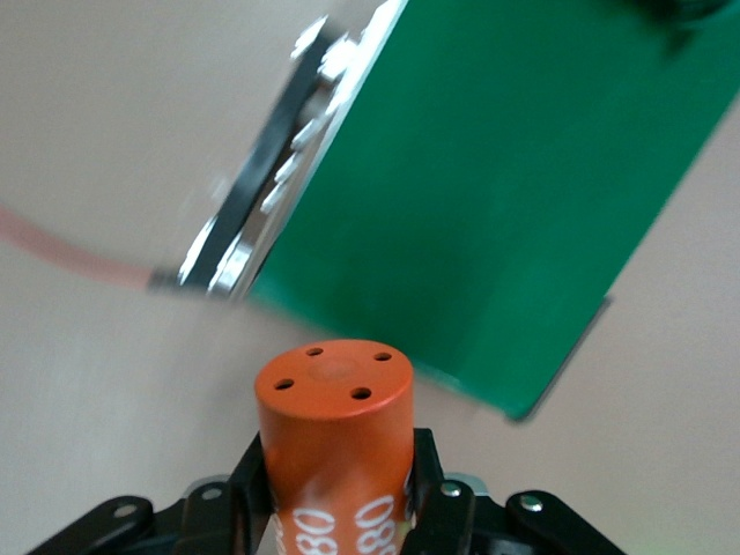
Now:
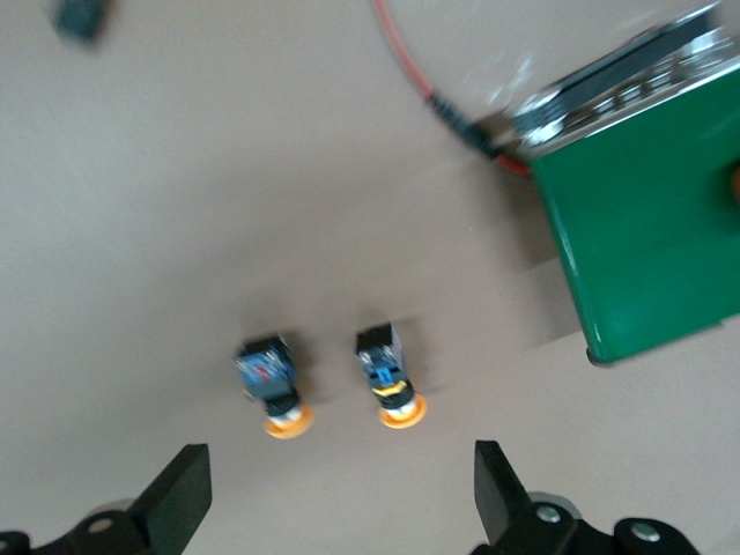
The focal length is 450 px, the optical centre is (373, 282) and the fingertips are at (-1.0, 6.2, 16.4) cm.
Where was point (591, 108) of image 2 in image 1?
[260, 210]
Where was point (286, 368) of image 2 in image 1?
out of view
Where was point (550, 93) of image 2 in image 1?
[209, 226]
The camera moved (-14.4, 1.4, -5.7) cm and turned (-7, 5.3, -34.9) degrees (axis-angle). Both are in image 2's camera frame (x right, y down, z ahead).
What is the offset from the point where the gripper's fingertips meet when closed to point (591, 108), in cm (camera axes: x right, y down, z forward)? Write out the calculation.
Match in image 1: (260, 210)
Lens distortion: small
Without the rotation = (260, 210) rotated by (7, -5.3, 34.9) degrees = (295, 85)
Disparity in x = 295 - 591 = -296 px
Pixels from centre = 295 - 373 = -78 px
Depth = (focal length · move right - pixels from centre · move ahead) / disparity = (450 · (-14.4) - (-78) · (-5.7)) / (-296) = (-6480 - 444.6) / (-296) = -6924.6 / (-296) = 23.4 cm
Right of the camera ≈ 11.5 cm
Down from the camera ≈ -9.2 cm
Offset = (right, down, depth) - fingertips = (11.5, -9.2, 23.4) - (-1.0, 6.2, 16.4) = (12.5, -15.4, 7.0) cm
Would closing now pinch that exact spot? no
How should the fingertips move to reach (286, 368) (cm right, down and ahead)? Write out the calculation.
Match in image 1: out of view, so can't triangulate
Depth ≈ 34.6 cm
Right of the camera = (x - centre x) · depth / focal length = (286 - 373) · 34.6 / 450 = -6.7 cm
Down from the camera = (y - centre y) · depth / focal length = (368 - 282) · 34.6 / 450 = 6.6 cm
Offset = (right, down, depth) - fingertips = (-6.7, 6.6, 34.6) - (-1.0, 6.2, 16.4) = (-5.7, 0.4, 18.2) cm
Would closing now pinch that exact spot? no
